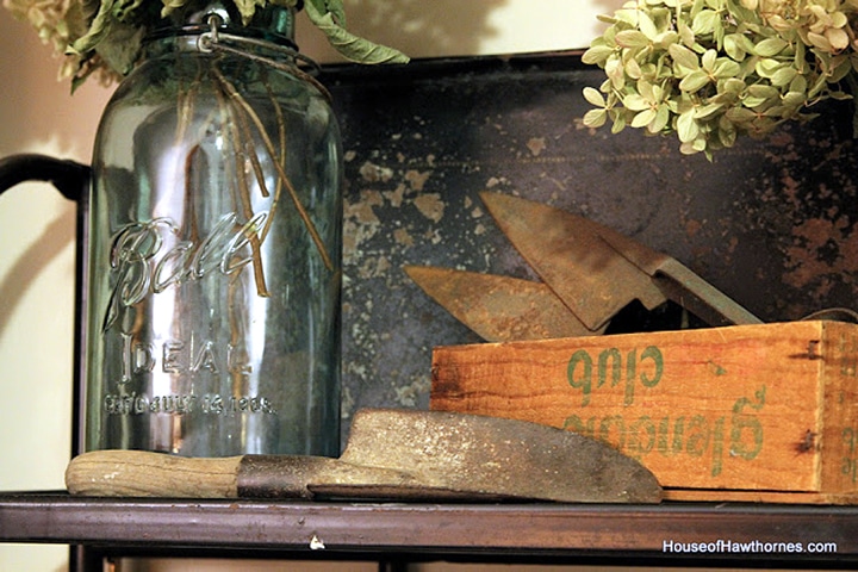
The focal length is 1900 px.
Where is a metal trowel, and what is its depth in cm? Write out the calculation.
Position in the image: (390, 466)
Edges: (66, 476), (642, 466)
Apparent size = sqrt((642 - 66)^2 + (476 - 466)^2) = 576 px
Physical size ≈ 24.8 cm
Depth = focal length * physical size / apparent size = 1900 * 24.8 / 576 = 81.8 cm
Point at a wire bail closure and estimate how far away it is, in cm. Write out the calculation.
Position in the image: (238, 42)
Edges: (203, 32), (329, 92)
Apparent size = sqrt((329 - 203)^2 + (92 - 32)^2) = 140 px
Physical size ≈ 6.9 cm
Depth = focal length * physical size / apparent size = 1900 * 6.9 / 140 = 93.6 cm
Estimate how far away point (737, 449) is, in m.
0.81
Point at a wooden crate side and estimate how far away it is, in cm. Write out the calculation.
Position in the image: (660, 397)
Edges: (435, 372), (818, 415)
Apparent size = sqrt((818 - 435)^2 + (415 - 372)^2) = 385 px
Physical size ≈ 16.7 cm
Depth = focal length * physical size / apparent size = 1900 * 16.7 / 385 = 82.4 cm
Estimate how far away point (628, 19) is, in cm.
87.1
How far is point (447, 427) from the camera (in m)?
0.82
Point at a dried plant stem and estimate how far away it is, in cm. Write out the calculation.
Position in the image: (278, 166)
Edges: (216, 68), (333, 268)
Apparent size = sqrt((333 - 216)^2 + (268 - 68)^2) = 232 px
Physical size ≈ 11.4 cm
Depth = focal length * physical size / apparent size = 1900 * 11.4 / 232 = 93.4 cm
